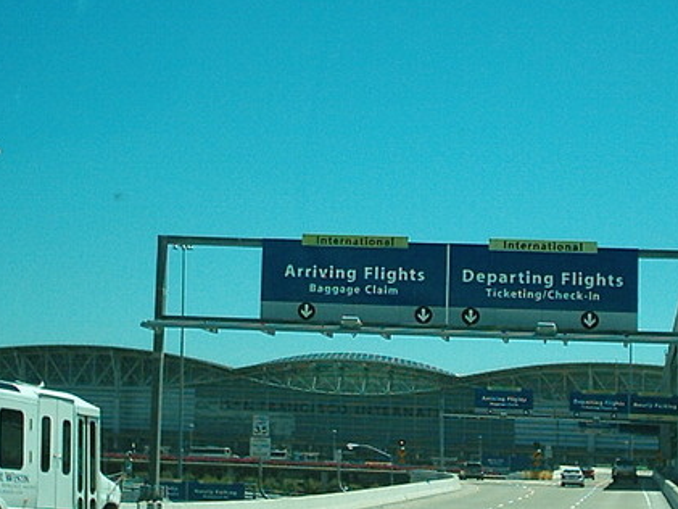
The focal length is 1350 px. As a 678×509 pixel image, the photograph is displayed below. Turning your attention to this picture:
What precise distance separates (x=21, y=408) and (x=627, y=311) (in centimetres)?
1902

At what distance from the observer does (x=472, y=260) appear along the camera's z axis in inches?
1486

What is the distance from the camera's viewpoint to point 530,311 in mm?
37433

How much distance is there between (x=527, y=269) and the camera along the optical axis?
123ft

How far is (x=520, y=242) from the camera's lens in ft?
123

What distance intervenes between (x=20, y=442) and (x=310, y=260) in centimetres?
1565

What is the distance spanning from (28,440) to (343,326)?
1494 centimetres

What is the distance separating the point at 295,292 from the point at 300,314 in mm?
652

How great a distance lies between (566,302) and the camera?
37302 mm

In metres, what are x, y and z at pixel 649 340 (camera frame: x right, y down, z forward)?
(8.56, 2.36, 36.64)

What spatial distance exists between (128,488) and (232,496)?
5.28 metres

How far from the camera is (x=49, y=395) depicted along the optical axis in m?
24.9

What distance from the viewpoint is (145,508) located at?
3655cm

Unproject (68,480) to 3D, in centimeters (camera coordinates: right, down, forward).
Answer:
(-503, 423, 2549)

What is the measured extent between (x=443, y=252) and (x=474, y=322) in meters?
2.17

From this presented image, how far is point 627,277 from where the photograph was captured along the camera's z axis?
37.2m

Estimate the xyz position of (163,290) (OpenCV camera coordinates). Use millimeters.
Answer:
(-4964, 1046, 38956)

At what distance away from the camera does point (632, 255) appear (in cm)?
3731
